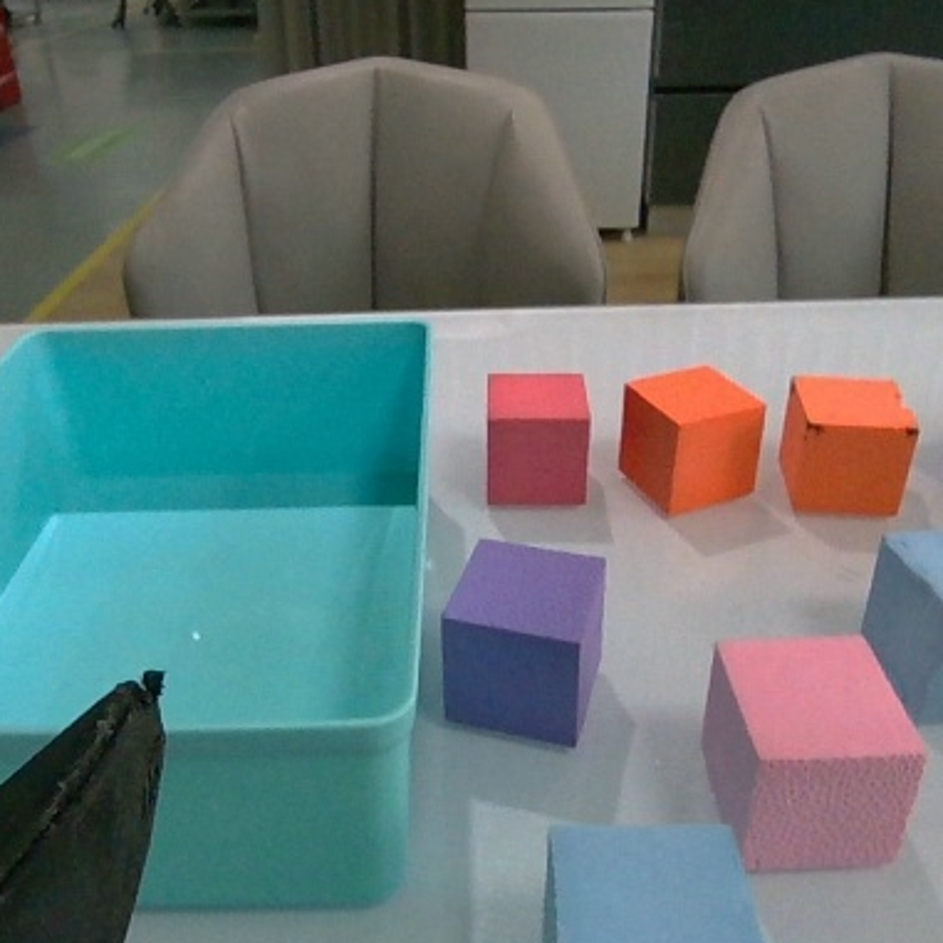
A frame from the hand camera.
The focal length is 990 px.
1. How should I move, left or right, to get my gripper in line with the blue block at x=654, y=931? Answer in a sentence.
That's right.
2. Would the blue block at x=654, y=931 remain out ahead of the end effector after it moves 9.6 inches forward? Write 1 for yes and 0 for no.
0
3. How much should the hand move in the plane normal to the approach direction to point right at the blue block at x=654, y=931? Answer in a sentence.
Move 2.0 inches right and 7.6 inches down.
